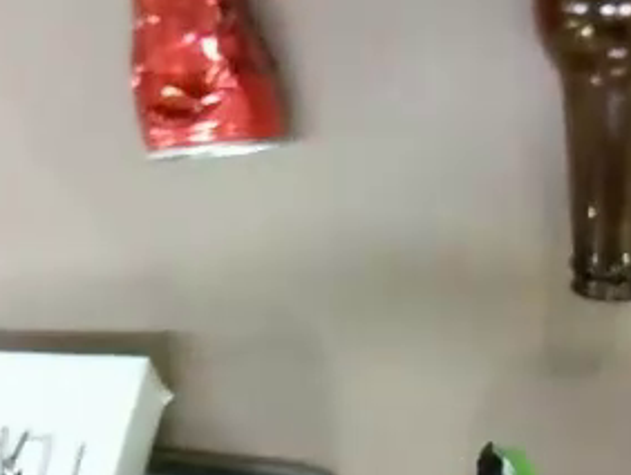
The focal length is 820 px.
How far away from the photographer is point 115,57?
0.29 meters

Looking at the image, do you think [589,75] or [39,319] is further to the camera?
[39,319]

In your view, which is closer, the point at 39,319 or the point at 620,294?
the point at 620,294

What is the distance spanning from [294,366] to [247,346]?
0.02 m

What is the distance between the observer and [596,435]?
250 millimetres

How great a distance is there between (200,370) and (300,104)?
4.19 inches

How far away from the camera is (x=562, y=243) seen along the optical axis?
246 millimetres

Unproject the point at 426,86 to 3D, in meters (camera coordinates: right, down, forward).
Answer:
(0.036, -0.048, 0.256)

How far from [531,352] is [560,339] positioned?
0.01 meters

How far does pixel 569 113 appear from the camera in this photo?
234 mm

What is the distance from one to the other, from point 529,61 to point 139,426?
171mm

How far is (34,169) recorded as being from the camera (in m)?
0.32

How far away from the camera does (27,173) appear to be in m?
0.32

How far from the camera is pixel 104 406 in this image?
0.841ft

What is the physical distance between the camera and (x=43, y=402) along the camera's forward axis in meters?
0.26

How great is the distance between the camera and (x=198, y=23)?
0.763 ft

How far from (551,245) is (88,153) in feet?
0.57

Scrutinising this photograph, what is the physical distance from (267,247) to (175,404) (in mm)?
76

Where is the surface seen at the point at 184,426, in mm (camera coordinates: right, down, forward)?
(-50, 73, 308)

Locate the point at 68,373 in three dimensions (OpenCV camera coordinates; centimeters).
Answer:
(-8.5, 4.7, 27.0)
